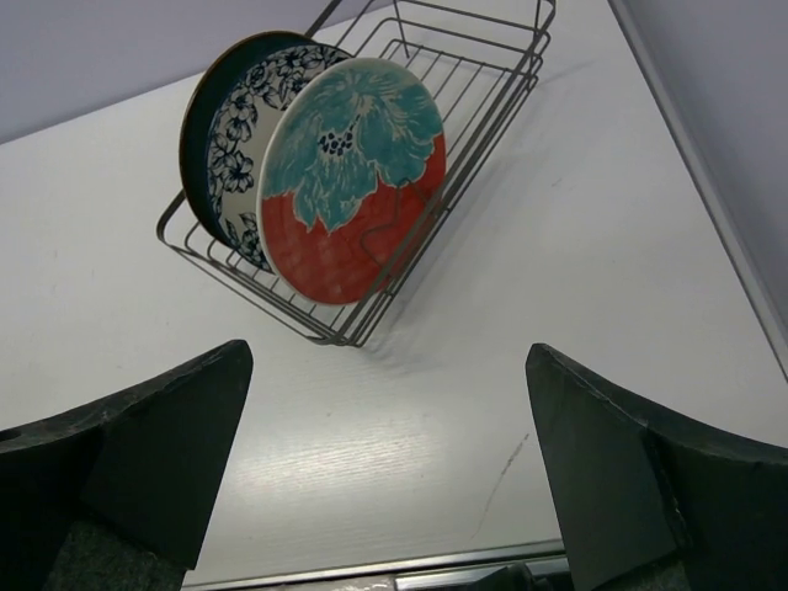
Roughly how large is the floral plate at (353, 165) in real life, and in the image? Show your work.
True span ~ 20.6 cm
Opposite edges: (277, 273), (414, 75)
Span in the image = sqrt((414 - 277)**2 + (273 - 75)**2) = 241 px
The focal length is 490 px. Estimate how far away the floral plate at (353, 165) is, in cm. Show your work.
Depth = focal length * true span / span in the image = 490 * 20.6 / 241 = 41.9 cm
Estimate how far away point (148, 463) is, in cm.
9.2
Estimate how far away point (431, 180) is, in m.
0.489
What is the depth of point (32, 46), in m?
0.679
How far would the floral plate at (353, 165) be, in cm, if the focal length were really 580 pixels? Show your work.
Depth = focal length * true span / span in the image = 580 * 20.6 / 241 = 49.6 cm
